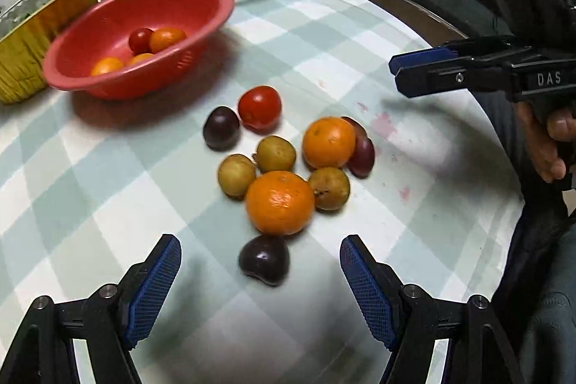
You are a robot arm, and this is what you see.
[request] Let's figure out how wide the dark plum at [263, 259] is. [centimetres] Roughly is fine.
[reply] ~3 centimetres.
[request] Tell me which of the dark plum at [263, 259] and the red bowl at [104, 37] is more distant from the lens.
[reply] The red bowl.
